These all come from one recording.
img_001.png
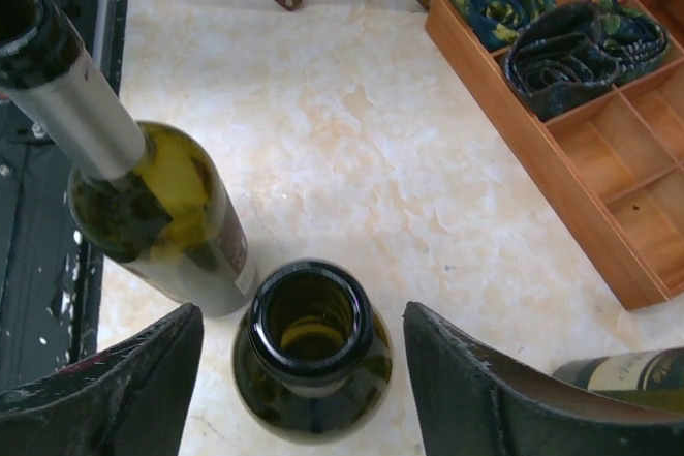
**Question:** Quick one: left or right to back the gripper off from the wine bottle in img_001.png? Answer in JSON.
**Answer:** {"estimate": "right"}

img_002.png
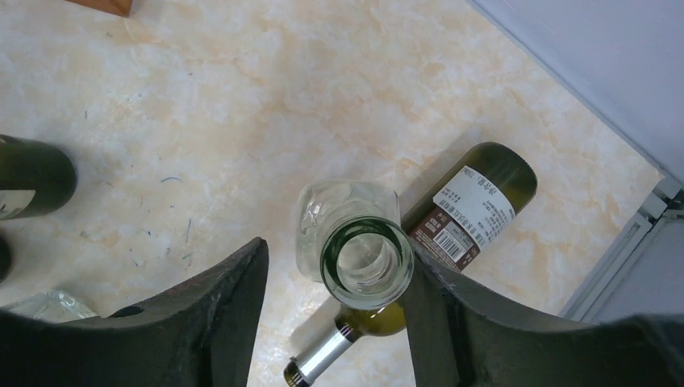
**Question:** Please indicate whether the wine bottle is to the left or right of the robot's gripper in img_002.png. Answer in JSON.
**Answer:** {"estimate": "left"}

